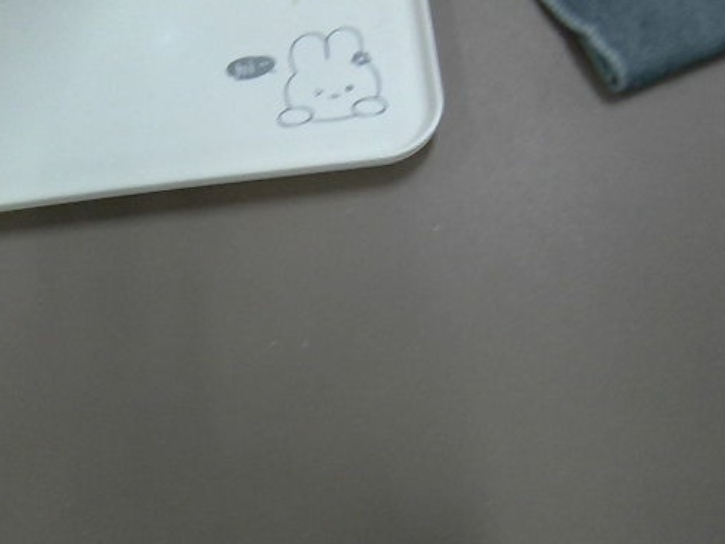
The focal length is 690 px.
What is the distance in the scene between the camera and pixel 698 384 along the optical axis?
12.63 inches

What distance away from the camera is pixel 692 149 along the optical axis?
370 mm

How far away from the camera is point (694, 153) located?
369 millimetres

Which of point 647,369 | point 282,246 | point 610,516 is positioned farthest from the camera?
point 282,246

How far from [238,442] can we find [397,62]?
22.8 centimetres

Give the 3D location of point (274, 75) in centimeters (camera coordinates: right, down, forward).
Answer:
(-5.1, -11.3, 40.2)

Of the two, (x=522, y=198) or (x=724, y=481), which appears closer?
(x=724, y=481)

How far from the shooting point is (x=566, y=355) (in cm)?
32.9

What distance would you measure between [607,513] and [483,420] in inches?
2.53

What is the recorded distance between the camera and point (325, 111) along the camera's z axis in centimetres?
38.9

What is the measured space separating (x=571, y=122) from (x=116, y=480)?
0.967 feet

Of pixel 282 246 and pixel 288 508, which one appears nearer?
pixel 288 508

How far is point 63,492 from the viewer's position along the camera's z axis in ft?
1.03

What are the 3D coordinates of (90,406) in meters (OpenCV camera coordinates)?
(-0.133, 0.066, 0.330)

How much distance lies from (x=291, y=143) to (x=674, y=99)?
206 millimetres

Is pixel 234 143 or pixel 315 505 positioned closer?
pixel 315 505

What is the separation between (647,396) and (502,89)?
18.0 centimetres

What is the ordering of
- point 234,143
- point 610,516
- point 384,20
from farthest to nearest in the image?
point 384,20
point 234,143
point 610,516

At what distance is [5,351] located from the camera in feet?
1.13

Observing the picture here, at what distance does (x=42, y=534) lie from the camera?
30.6 cm

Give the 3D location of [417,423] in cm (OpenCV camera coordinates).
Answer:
(2.5, 7.0, 31.9)

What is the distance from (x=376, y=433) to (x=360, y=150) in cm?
15.2

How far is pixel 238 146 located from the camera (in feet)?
1.26
